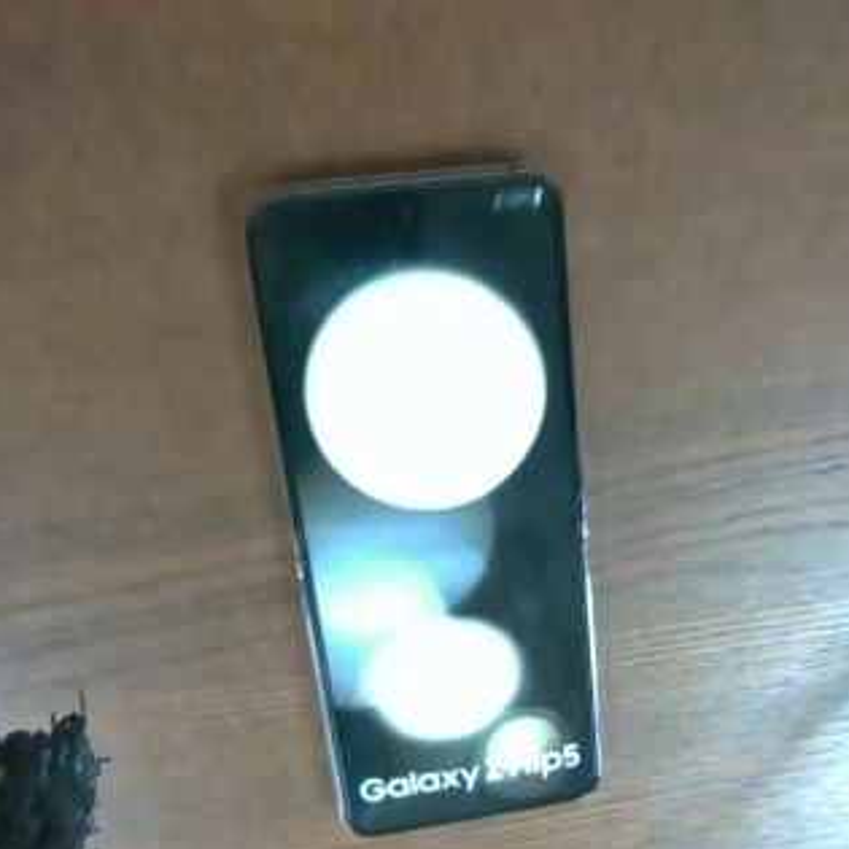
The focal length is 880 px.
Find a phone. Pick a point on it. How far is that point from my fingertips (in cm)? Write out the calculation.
Where the fingertips would meet: pixel (496, 796), depth: about 9.5 cm
Phone: pixel (411, 297), depth: about 19.8 cm
Forward = object depth - fingertip depth = 19.8 - 9.5 = 10.3 cm
Right of the fingertips: about -2.0 cm
Down from the fingertips: about -7.6 cm
Straight-line distance = sqrt(forward^2 + right^2 + down^2) = sqrt(10.3^2 + (-2.0)^2 + (-7.6)^2) = 13.0 cm
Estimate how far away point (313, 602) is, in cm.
21.6
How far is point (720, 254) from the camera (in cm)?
21.5
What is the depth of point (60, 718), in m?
0.219
